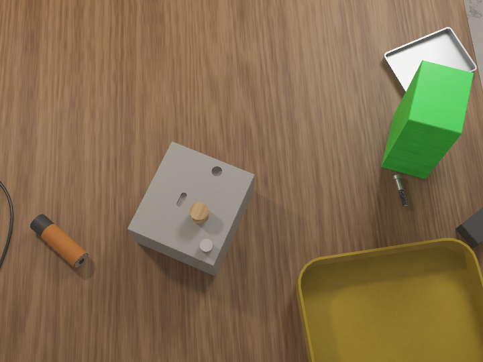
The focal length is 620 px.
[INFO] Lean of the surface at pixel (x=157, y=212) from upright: 90°
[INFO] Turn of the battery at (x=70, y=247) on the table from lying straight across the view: 40°
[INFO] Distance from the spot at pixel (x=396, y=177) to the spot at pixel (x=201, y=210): 9 inches
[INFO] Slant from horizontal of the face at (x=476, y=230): 0°
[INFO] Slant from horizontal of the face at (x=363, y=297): 0°
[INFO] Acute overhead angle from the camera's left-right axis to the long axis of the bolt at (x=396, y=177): 79°
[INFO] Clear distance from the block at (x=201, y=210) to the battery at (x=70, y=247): 2 inches
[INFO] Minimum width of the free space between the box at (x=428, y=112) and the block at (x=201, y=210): 6 inches
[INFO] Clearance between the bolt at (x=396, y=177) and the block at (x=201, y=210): 6 inches
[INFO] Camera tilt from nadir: 20°
